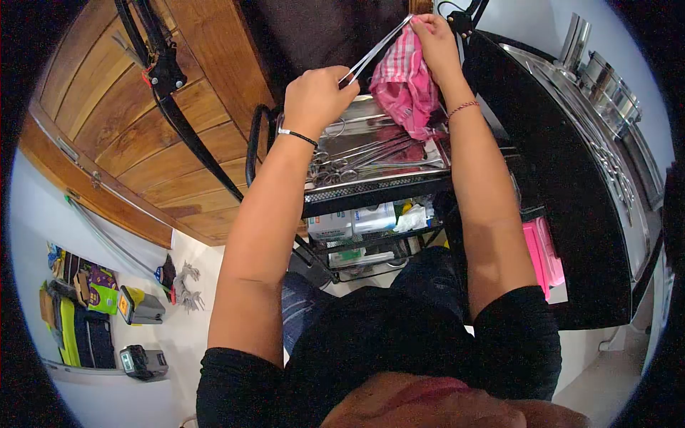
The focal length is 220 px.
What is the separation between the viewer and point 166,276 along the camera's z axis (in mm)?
1083

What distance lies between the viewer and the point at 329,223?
20.04 inches

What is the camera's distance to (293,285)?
597 millimetres

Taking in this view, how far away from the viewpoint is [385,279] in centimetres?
102.7

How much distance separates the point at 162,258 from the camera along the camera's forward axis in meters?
1.174

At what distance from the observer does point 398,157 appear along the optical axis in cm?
41.2

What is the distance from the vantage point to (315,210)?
12.67 inches
